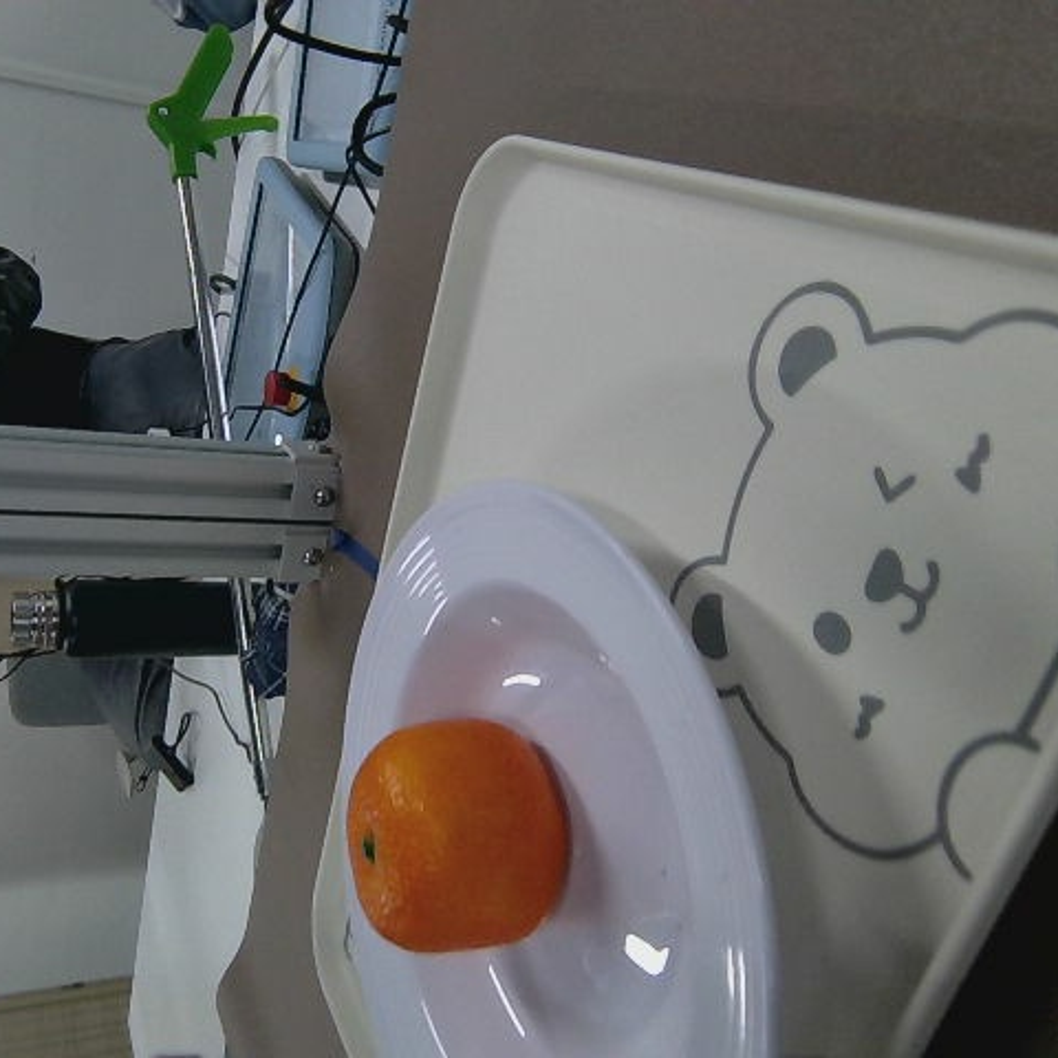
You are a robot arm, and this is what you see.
> I'm about to grab the orange located at [457, 821]. How wide is it in cm?
Roughly 6.6 centimeters.
> i need the depth for the orange located at [457, 821]
I need it in cm.
It's 29.0 centimeters away.
